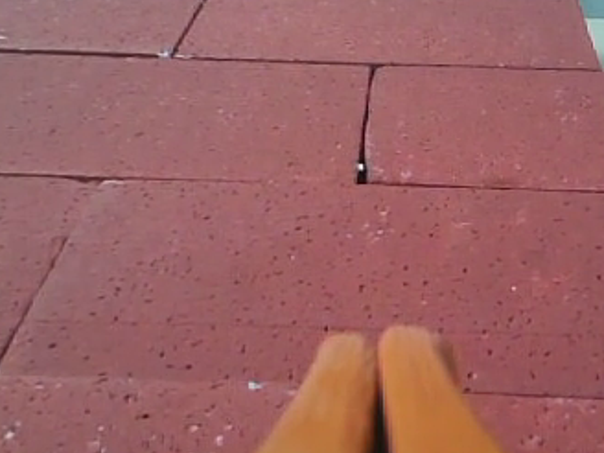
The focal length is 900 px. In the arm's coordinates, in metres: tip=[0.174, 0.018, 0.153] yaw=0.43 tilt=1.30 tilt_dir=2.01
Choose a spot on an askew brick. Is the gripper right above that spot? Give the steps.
Askew brick: at (207, 280)
Spot straight below the gripper: below the picture
Offset right in the picture ≈ -0.067 m
Offset up in the picture ≈ 0.170 m
Picture right, in the arm's axes = (cos(yaw), sin(yaw)) = (cos(0.43), sin(0.43)) = (0.909, 0.417)
Picture up, in the arm's axes = (-sin(yaw), cos(yaw)) = (-0.417, 0.909)
Move = offset right * picture right + offset up * picture up = -0.067 * (0.909, 0.417) + 0.170 * (-0.417, 0.909) = (-0.132, 0.127) m
New position = tip + move = (0.174, 0.018) + (-0.132, 0.127) = (0.042, 0.145) m
Length of the move = sqrt((-0.132)^2 + 0.127^2) = 0.183 m
Lined up (within 0.02 m)? 0.183 >= 0.02, so no
